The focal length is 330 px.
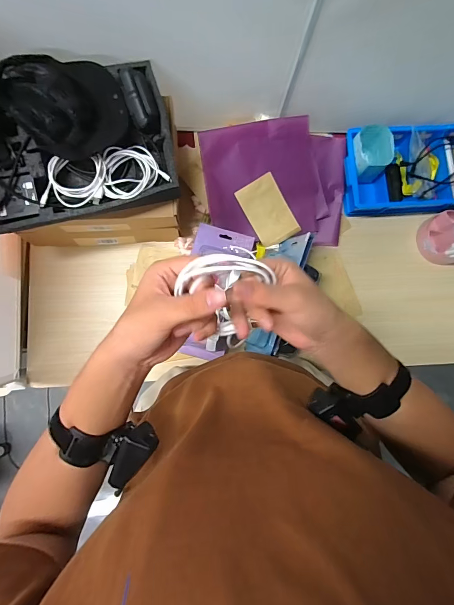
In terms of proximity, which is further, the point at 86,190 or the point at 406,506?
the point at 86,190

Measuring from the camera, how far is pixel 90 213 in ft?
1.951

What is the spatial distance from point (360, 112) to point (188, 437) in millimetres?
816

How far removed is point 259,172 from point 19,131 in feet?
1.573

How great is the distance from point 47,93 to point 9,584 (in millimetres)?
633

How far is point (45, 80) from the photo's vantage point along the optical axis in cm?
54.7

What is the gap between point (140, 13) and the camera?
1.998ft

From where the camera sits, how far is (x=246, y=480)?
0.297 meters

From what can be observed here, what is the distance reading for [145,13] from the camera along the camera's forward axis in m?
0.610

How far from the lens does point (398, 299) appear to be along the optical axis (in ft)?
2.939

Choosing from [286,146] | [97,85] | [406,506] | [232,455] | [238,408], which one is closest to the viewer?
[406,506]

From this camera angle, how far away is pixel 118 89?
570 mm

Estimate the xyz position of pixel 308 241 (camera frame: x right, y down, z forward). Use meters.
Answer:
(0.176, -0.133, 0.702)

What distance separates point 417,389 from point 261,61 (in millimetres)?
710

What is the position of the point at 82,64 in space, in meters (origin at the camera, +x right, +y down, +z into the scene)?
(-0.248, -0.411, 0.548)

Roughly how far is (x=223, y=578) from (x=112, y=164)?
615mm

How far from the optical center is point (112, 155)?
0.599 meters

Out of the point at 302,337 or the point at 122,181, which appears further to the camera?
the point at 122,181

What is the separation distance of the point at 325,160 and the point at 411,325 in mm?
494

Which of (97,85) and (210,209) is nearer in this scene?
(97,85)

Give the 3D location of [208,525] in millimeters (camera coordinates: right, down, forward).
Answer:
(-13, 163, 258)

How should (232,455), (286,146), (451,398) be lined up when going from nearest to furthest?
(232,455) < (286,146) < (451,398)

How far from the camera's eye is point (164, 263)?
0.313m
